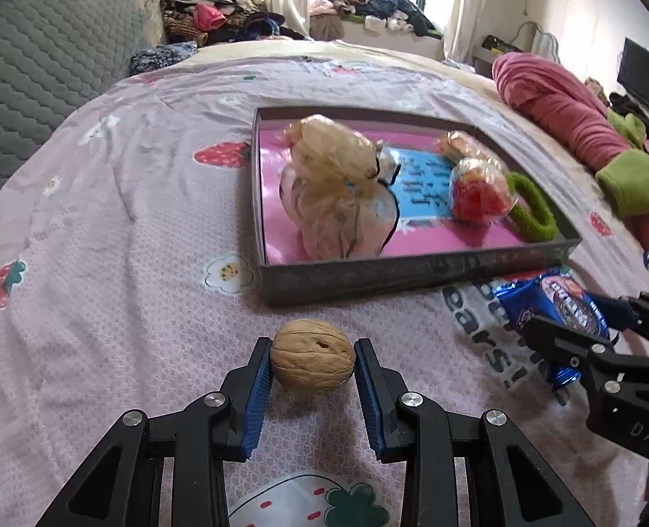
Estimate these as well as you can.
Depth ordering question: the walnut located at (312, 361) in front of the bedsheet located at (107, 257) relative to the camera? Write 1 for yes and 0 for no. 1
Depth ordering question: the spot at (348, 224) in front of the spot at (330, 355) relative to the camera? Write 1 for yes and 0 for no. 0
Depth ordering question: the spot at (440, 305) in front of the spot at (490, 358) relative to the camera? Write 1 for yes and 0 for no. 0
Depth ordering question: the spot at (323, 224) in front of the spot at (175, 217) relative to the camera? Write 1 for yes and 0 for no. 1
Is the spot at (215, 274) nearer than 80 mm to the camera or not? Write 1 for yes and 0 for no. 0
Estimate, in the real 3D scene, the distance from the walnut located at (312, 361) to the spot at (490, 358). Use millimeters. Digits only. 120
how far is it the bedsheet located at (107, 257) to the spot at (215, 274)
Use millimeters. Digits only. 89
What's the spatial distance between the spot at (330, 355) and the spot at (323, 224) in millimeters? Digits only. 86
